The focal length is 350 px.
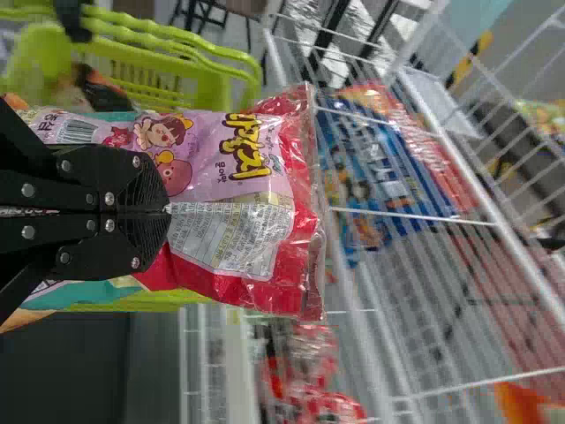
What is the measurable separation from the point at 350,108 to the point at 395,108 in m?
0.070

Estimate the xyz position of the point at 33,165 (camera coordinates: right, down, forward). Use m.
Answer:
(-0.076, -0.013, 0.103)

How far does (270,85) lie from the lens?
224.4 cm

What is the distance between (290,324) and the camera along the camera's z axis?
610mm

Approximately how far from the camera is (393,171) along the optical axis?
0.487 metres

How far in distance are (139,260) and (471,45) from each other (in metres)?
2.262

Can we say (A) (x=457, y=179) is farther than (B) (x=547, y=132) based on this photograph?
No

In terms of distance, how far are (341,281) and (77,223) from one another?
20.8 centimetres

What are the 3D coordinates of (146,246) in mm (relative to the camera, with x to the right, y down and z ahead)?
(-64, 17, 157)

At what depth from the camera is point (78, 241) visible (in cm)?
11.9

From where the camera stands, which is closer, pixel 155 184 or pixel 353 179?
pixel 155 184

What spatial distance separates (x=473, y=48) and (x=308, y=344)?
6.490 ft

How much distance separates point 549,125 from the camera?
3.892 ft

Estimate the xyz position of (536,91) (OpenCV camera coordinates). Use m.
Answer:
(1.128, -0.537, 1.556)

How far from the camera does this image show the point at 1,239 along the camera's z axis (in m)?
0.087

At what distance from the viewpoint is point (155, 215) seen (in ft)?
0.538

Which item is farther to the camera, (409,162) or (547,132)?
(547,132)

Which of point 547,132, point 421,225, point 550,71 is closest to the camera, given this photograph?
point 421,225

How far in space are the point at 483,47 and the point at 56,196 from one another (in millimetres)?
2241

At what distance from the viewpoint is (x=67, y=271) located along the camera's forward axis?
11.1cm

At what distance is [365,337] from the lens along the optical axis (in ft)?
0.823

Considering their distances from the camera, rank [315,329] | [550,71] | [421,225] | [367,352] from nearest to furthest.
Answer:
[367,352]
[421,225]
[315,329]
[550,71]

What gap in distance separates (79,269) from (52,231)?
0.061 ft
